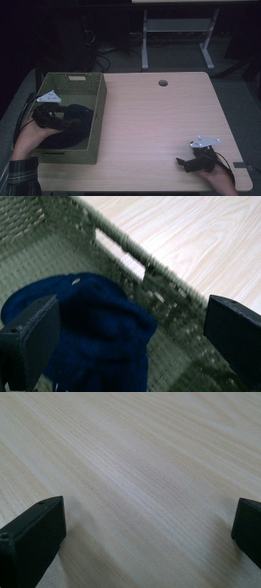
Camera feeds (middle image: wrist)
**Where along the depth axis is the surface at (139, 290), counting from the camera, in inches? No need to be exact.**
9 inches, roughly.

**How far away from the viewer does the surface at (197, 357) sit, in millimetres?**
The camera is 225 millimetres from the surface at (197, 357).

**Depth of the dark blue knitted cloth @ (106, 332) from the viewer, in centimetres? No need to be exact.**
Estimated at 15 centimetres.

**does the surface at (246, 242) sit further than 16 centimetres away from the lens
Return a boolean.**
True

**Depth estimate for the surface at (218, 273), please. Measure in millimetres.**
That's 316 millimetres.

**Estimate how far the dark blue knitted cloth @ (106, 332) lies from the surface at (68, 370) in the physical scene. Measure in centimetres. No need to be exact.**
They're about 4 centimetres apart.

